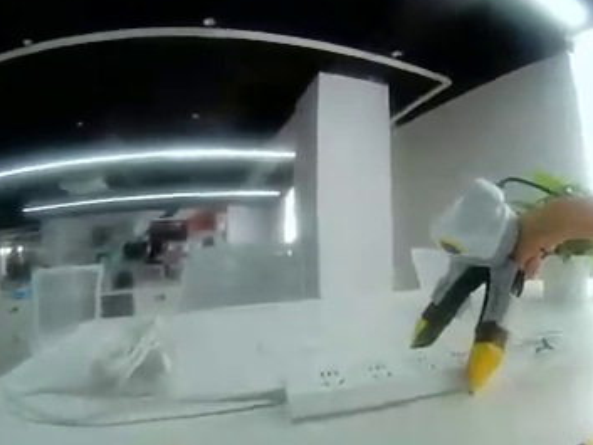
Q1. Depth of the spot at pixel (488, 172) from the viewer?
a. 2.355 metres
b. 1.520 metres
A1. a.

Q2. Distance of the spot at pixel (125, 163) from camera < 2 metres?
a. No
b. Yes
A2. a.

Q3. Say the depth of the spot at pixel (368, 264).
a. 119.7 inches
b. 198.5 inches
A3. a.

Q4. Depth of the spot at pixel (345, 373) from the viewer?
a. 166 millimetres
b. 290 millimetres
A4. b.

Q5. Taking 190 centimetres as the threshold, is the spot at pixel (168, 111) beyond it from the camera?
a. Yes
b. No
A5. a.

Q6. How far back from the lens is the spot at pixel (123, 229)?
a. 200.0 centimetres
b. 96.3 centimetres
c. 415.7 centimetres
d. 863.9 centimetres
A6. c.

